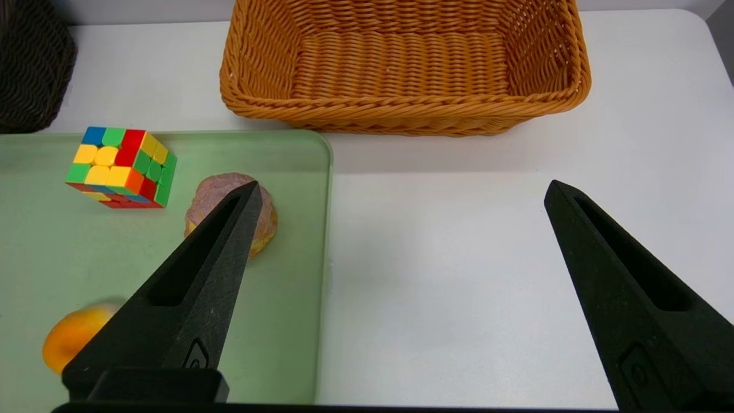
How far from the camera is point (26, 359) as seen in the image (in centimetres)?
31.1

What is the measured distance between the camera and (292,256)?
0.33m

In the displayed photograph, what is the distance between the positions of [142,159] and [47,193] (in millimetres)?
136

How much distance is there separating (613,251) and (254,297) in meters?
0.29

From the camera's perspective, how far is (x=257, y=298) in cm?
32.0

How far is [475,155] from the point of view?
36.2cm

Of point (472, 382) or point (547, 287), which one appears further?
point (547, 287)

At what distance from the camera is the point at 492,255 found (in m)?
0.32

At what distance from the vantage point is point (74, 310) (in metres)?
0.32

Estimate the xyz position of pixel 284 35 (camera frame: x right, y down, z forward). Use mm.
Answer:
(-90, -182, 390)

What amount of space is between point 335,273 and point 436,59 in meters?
0.25

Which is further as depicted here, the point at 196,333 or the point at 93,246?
the point at 93,246

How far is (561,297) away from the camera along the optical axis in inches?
12.07

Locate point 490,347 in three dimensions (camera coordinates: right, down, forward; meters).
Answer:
(0.096, 0.110, 0.295)

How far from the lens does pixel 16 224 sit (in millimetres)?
359

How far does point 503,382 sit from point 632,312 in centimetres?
24.3

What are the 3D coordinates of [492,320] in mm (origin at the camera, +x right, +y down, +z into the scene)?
(100, 91, 303)

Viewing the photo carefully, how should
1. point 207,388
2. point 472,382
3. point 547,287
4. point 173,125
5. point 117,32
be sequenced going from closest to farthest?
point 207,388 → point 472,382 → point 547,287 → point 173,125 → point 117,32

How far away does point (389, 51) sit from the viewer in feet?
1.32

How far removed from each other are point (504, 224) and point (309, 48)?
27.8 centimetres

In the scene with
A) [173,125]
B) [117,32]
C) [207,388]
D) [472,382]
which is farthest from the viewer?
[117,32]

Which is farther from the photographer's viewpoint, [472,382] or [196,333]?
[472,382]

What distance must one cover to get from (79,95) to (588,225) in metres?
0.52
